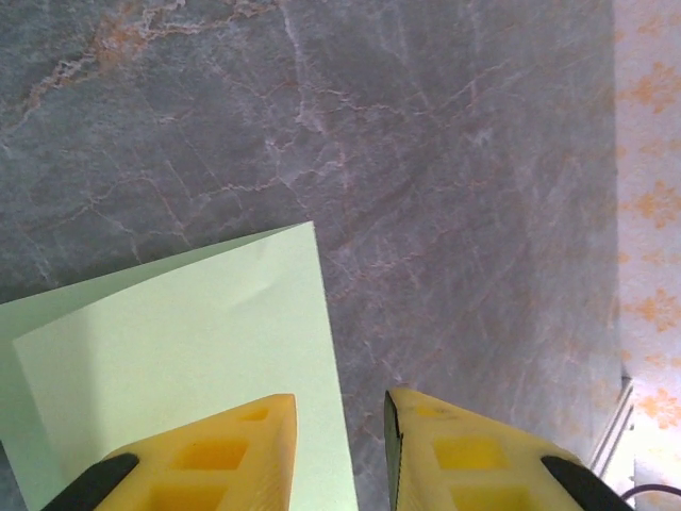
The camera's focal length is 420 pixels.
What's the depth to the spot at (152, 329)? Measure in cm. Round it. Tell me briefly.
Roughly 11 cm from the viewpoint.

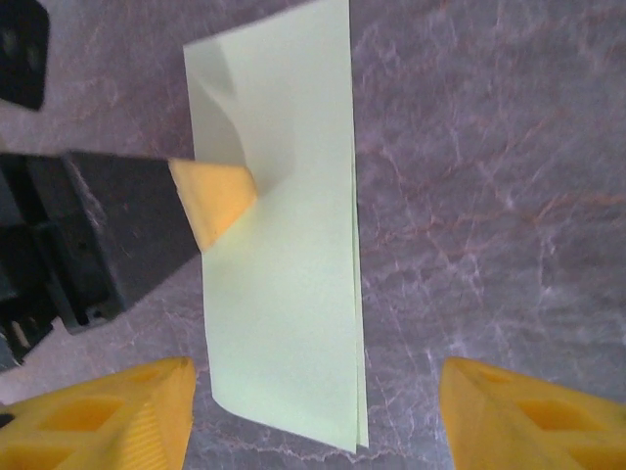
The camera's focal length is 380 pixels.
What's the depth to the spot at (589, 162)? Measure in cm. Round it. Tell me briefly.
Roughly 11 cm from the viewpoint.

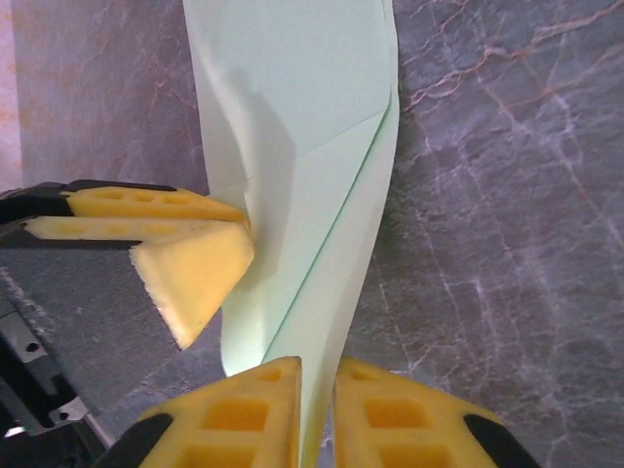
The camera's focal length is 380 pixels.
What's the depth to the spot at (222, 117)? Measure in cm. Round it. Tell me briefly.
Roughly 16 cm from the viewpoint.

